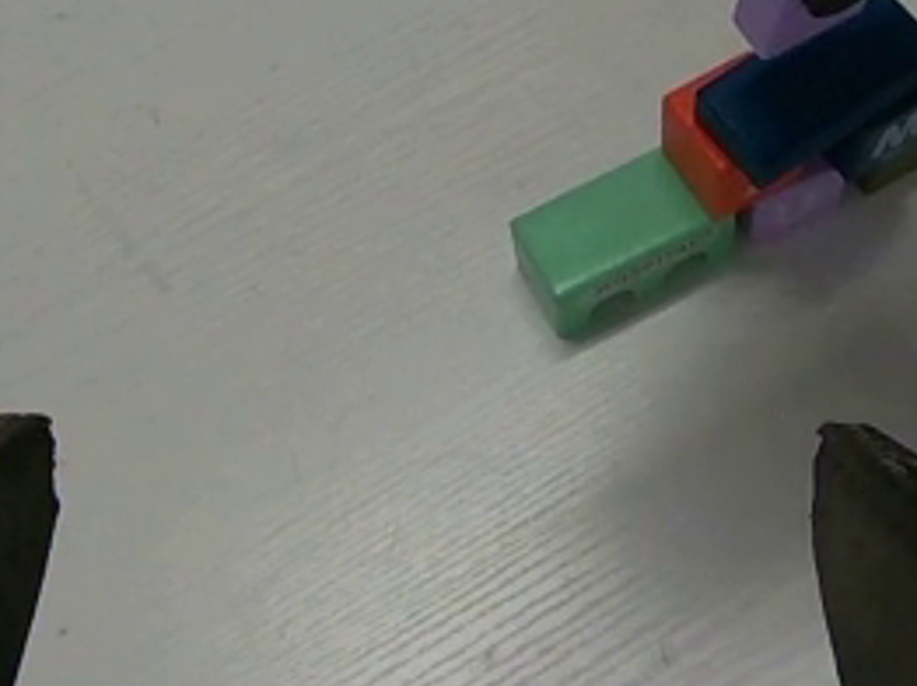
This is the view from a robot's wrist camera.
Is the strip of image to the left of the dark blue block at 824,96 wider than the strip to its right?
Yes.
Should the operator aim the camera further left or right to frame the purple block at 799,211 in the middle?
Right.
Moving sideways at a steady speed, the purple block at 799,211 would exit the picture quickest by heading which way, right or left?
Right.
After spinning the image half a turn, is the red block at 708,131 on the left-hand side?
Yes.
